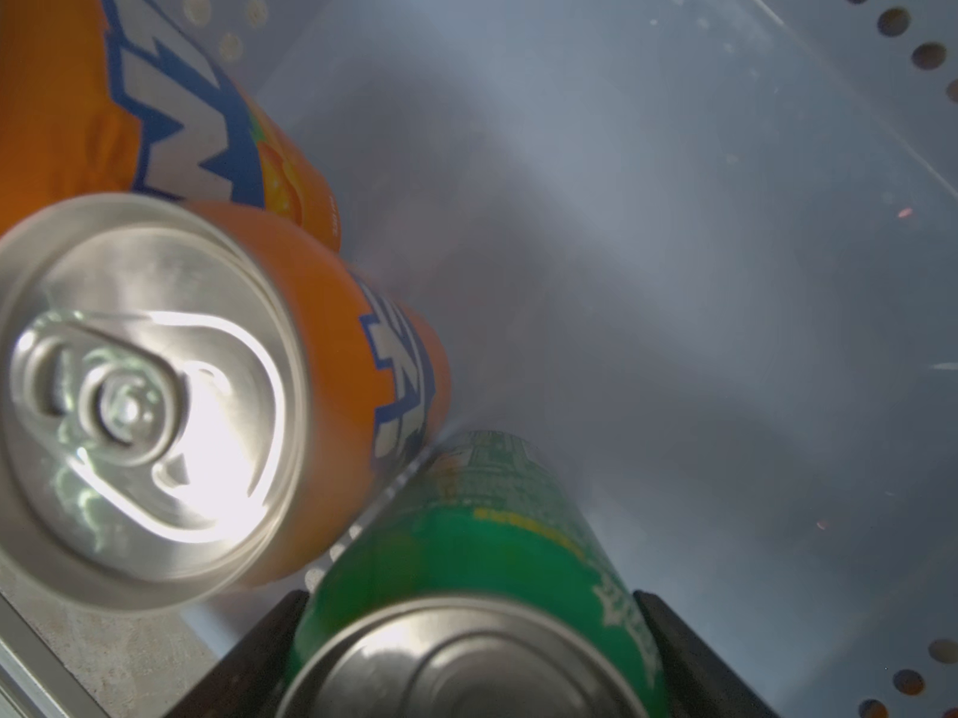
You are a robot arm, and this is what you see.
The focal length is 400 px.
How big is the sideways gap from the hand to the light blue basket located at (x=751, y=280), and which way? Right: 10.6 centimeters
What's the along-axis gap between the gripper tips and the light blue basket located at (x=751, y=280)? 9.1 centimeters
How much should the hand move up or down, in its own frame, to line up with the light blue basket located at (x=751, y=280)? Up: 5.1 centimeters
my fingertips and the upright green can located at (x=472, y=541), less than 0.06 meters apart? Yes
